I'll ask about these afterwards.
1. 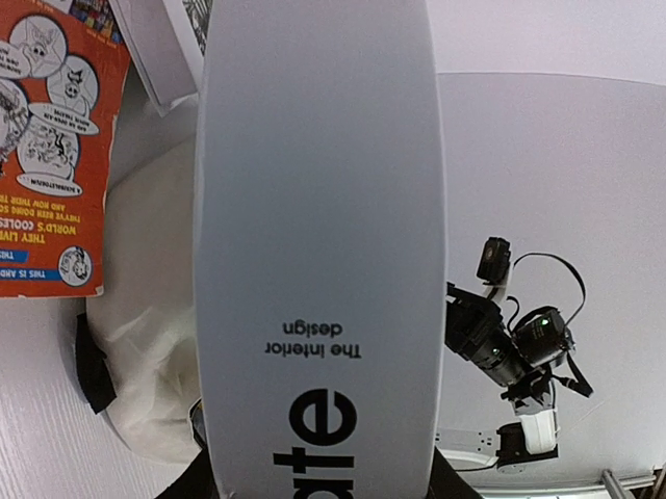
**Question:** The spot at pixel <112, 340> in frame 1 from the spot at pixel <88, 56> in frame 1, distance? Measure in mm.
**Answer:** ~175 millimetres

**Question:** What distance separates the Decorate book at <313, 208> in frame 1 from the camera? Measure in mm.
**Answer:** ~51 millimetres

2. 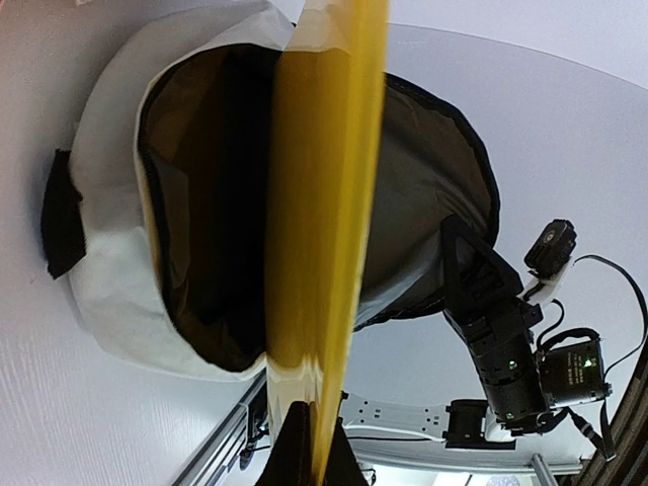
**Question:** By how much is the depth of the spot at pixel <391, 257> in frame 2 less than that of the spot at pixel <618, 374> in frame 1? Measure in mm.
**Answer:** 330 millimetres

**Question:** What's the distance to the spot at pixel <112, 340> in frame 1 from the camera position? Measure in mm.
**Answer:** ~182 millimetres

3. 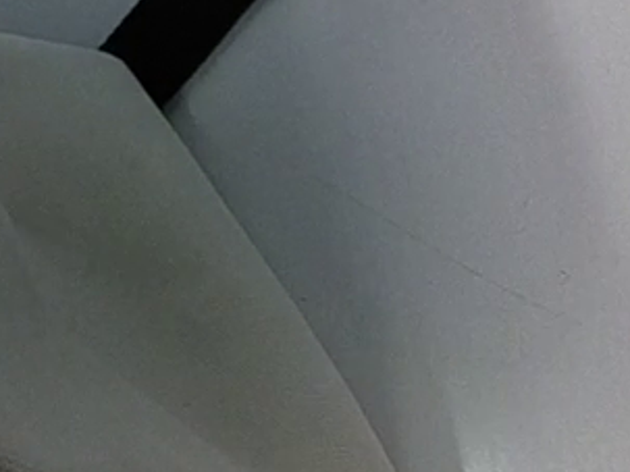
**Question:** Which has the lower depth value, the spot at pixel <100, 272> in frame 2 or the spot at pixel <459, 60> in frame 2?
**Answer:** the spot at pixel <100, 272> in frame 2

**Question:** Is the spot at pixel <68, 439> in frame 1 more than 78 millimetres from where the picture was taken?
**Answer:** yes

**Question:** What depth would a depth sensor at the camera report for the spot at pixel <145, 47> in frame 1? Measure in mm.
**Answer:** ~189 millimetres

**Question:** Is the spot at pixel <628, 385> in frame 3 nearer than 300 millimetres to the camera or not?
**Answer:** yes

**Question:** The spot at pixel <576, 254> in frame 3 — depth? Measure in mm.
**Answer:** ~155 millimetres

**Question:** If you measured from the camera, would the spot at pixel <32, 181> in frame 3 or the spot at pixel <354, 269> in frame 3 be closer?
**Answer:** the spot at pixel <32, 181> in frame 3

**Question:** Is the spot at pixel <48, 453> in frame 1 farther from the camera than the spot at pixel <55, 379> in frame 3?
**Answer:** yes

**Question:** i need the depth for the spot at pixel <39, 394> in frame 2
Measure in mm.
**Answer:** ~146 millimetres

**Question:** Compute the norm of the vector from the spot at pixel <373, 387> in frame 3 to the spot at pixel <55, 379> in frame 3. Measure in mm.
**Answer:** ~88 millimetres

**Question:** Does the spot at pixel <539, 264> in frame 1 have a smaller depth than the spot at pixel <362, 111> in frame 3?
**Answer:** no

